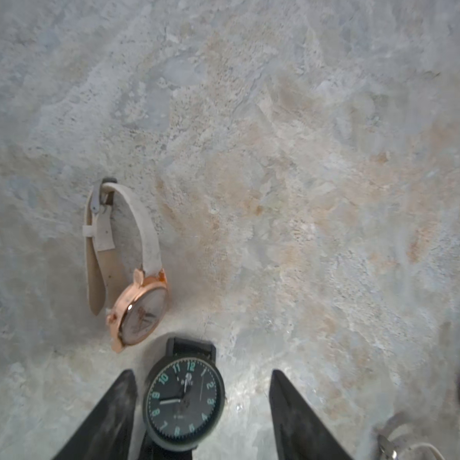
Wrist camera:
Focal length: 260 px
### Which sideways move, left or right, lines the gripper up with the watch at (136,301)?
left

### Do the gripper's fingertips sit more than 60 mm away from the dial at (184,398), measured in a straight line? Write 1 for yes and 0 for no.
0

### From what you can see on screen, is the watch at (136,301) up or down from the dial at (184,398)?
up

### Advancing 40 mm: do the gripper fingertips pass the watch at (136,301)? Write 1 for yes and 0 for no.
1

